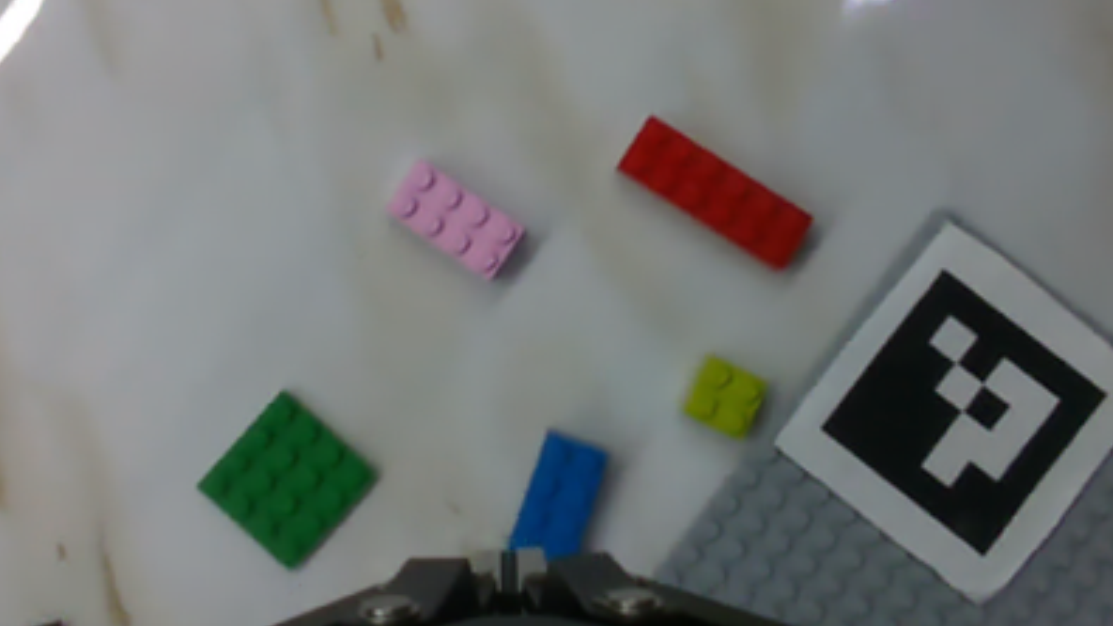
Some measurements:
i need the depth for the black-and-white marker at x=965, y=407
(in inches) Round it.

about 12 inches

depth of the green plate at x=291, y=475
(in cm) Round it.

about 32 centimeters

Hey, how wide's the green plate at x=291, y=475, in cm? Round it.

about 3 centimeters

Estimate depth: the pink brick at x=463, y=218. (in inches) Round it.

about 12 inches

